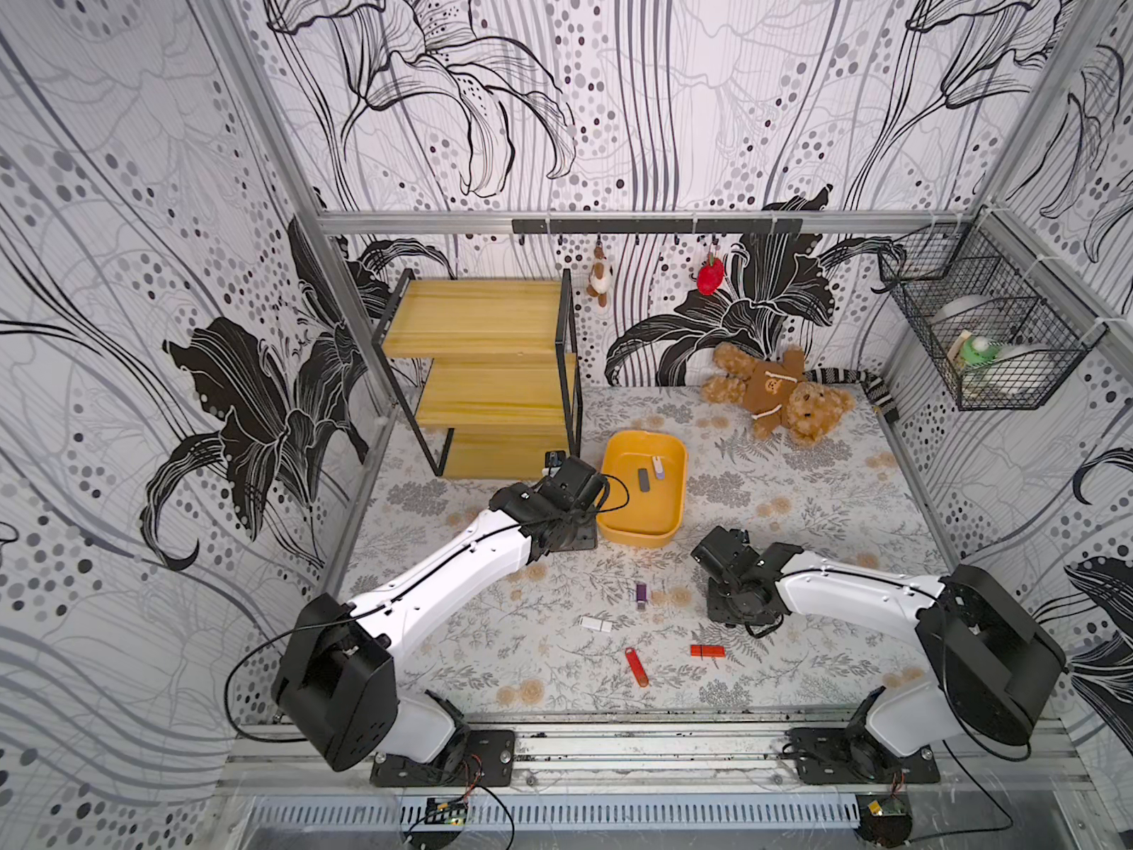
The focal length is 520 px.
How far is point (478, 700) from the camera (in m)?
0.81
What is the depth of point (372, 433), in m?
1.22
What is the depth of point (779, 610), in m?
0.63
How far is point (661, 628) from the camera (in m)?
0.88
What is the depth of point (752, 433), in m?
1.14
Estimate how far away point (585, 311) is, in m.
1.12
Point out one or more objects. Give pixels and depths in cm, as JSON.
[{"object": "wooden shelf black frame", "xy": [504, 362], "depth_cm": 106.1}, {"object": "brown teddy bear", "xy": [777, 393], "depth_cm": 111.7}, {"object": "small hanging plush toy", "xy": [600, 276], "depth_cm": 94.7}, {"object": "red hanging strawberry toy", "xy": [709, 276], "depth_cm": 96.1}, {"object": "striped plush tail", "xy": [877, 390], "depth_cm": 123.5}]
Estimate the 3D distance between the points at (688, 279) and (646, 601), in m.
0.64
